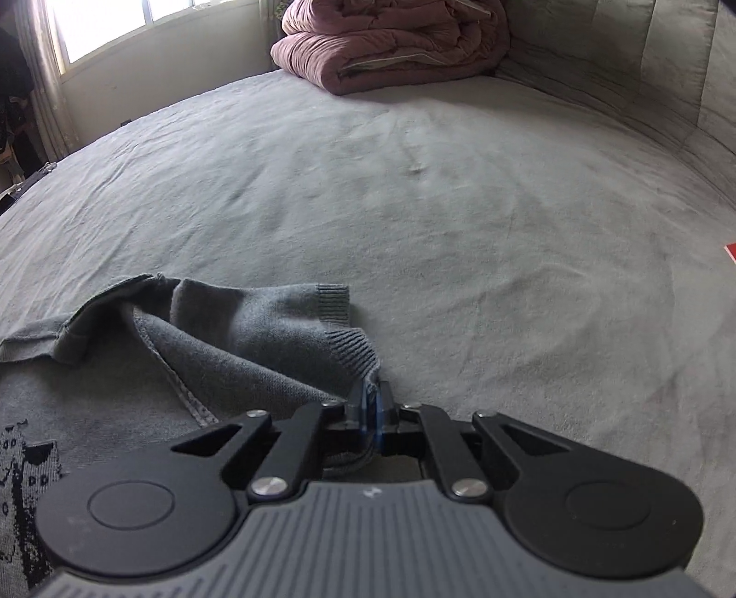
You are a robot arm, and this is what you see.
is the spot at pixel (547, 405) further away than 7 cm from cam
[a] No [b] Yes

[b]

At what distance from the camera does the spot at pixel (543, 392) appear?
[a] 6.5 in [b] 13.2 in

[a]

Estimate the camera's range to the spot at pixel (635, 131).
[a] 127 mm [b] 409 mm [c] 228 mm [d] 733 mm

[b]

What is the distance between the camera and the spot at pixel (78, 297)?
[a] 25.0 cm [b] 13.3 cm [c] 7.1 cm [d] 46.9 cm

[a]

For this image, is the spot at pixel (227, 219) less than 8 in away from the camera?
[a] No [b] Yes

[a]

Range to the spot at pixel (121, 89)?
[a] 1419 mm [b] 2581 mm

[a]

